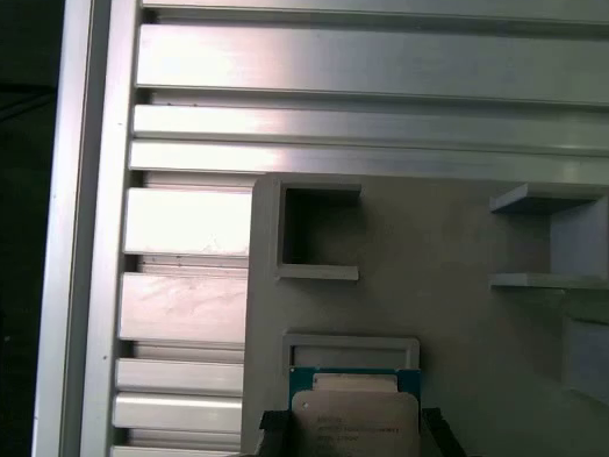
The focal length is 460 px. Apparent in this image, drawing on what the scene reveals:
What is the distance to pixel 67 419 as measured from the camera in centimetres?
21.3

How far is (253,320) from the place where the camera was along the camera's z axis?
0.671ft

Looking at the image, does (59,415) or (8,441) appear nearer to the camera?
(59,415)

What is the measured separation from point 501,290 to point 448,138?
2.92 inches

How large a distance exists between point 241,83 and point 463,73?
106 millimetres

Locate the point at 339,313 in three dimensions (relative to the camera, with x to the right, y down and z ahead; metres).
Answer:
(0.016, 0.038, 0.203)

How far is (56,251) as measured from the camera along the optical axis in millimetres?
220

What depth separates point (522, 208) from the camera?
0.19 m

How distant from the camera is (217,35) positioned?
22.7 centimetres

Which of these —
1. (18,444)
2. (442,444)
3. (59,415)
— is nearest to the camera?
(442,444)

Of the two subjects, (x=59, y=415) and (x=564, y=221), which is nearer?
(x=564, y=221)

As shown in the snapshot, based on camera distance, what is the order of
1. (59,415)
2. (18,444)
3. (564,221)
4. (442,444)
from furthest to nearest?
(18,444), (59,415), (564,221), (442,444)

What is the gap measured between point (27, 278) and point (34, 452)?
1.02 meters

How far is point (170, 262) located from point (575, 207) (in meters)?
0.18

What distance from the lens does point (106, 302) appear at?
8.55 inches

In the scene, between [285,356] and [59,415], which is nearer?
[285,356]

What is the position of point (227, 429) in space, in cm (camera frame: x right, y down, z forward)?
(-3.5, 9.2, 20.8)

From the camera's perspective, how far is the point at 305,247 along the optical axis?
0.21 m

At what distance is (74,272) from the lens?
8.63 inches

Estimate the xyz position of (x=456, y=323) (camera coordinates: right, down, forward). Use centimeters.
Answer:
(6.7, 4.2, 20.0)

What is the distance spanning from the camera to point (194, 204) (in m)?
0.22

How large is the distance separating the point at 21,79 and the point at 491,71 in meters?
1.25

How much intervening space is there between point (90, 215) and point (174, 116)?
6.2 centimetres
